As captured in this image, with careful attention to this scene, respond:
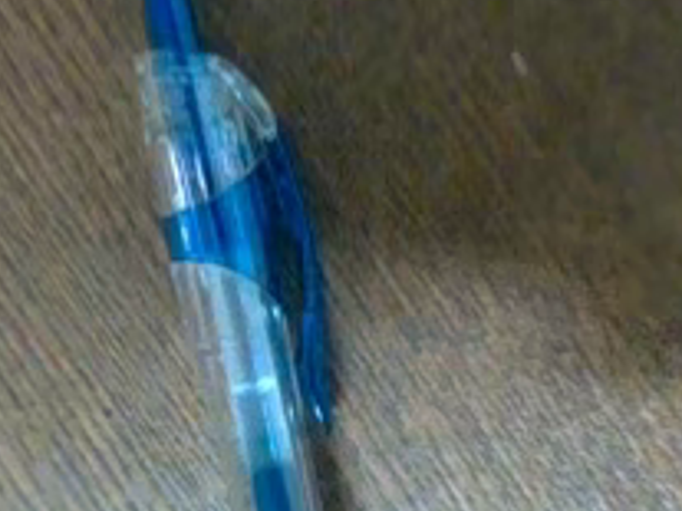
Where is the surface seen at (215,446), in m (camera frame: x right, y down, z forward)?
(-0.015, 0.023, 0.130)

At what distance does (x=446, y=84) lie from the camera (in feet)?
0.405

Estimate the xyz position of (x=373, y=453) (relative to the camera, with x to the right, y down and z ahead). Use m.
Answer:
(0.004, 0.024, 0.128)

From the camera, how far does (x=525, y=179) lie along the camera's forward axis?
124 mm

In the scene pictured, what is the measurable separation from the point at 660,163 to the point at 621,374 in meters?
0.024

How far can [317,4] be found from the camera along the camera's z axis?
4.89 inches

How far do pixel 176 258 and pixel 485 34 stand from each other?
0.043 meters

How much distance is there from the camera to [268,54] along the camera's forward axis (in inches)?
4.93

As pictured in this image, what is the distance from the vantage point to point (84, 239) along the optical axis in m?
0.129

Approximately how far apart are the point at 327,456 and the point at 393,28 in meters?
0.051

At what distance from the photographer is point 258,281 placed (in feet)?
0.390

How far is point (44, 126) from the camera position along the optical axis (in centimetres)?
12.8

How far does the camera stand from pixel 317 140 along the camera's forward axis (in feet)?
0.411

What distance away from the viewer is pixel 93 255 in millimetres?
129

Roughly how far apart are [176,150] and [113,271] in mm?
21

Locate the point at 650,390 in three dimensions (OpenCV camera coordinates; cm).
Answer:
(3.6, 1.6, 12.4)

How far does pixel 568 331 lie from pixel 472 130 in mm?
26
